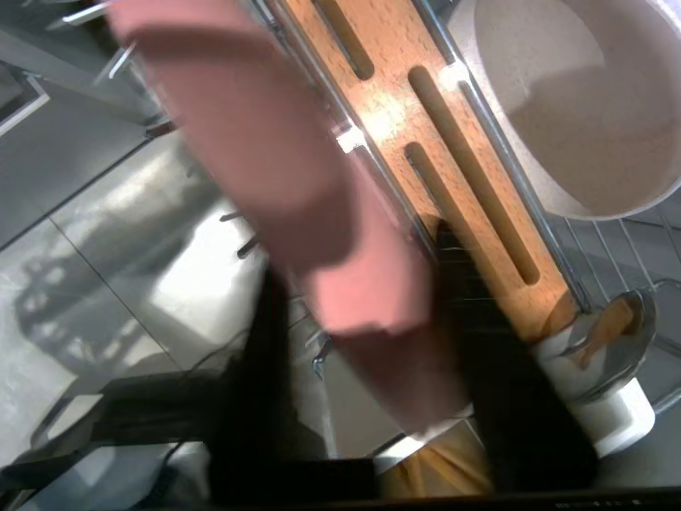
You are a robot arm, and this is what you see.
How far does the camera sit from the bamboo strip at x=463, y=191?
(a) 3.6 inches
(b) 7.9 inches
b
At what distance from the camera does the dark spoon at x=611, y=340 appear?
(a) 2.6 inches
(b) 1.6 inches
(c) 4.5 inches
(d) 7.6 inches
d
Give the depth of pixel x=623, y=369 relative to the camera.
(a) 3.2 inches
(b) 7.1 inches
b
What's the camera depth reading for pixel x=201, y=176?
(a) 42.2 inches
(b) 19.8 inches
(c) 61.6 inches
(d) 28.9 inches
d
Camera-wise, pixel x=32, y=332 or pixel x=607, y=204, which is closer?
(a) pixel x=607, y=204
(b) pixel x=32, y=332
a
Pixel x=52, y=290 is less than 20 inches from camera, true?
(a) Yes
(b) No
b
Could you tell me how far apart the dark spoon at x=611, y=340 and the bamboo strip at x=463, y=191 really are?
(a) 2.1 inches
(b) 3.4 inches
b
